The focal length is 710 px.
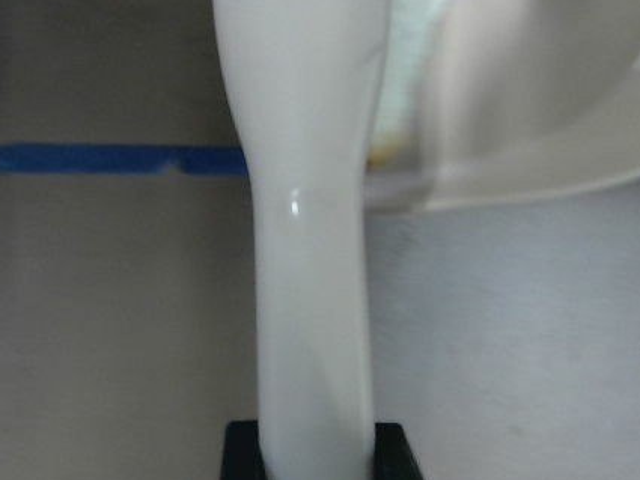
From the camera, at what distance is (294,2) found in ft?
0.457

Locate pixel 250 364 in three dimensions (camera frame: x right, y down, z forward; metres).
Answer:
(-0.025, 0.044, 0.252)

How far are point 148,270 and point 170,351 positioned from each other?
0.030 metres

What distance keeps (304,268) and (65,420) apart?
0.137 meters

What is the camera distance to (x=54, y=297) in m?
0.226

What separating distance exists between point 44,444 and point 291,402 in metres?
0.134

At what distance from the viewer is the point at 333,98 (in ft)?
0.464

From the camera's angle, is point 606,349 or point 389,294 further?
point 606,349

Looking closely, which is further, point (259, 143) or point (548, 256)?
point (548, 256)

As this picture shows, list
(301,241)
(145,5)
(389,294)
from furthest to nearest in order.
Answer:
1. (389,294)
2. (145,5)
3. (301,241)

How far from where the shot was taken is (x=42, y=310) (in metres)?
0.225

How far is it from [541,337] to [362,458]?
172mm

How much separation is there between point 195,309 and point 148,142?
0.195 ft

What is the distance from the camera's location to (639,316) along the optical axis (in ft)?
1.005

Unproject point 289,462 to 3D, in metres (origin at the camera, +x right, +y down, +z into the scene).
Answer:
(-0.006, 0.043, 0.137)

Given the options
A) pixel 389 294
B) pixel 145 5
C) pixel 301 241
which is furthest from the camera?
pixel 389 294

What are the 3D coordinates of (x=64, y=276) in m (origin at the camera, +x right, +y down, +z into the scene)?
(-0.083, 0.012, 0.226)

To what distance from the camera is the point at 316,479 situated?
0.448 ft

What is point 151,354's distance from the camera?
0.240m

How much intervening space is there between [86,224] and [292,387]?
117 mm

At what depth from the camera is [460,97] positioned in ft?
0.848

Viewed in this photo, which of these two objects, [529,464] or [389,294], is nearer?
[389,294]

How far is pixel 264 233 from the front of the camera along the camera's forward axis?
0.468 feet
